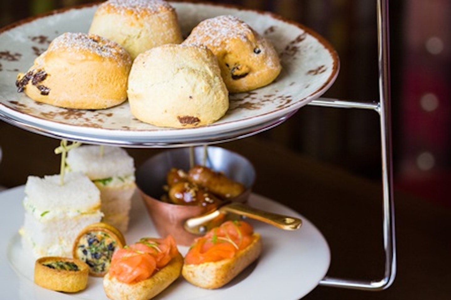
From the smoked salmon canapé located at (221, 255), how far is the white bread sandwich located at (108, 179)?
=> 0.119 meters
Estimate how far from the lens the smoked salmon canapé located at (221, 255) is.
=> 0.841 meters
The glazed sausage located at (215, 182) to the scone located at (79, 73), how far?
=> 0.175 meters
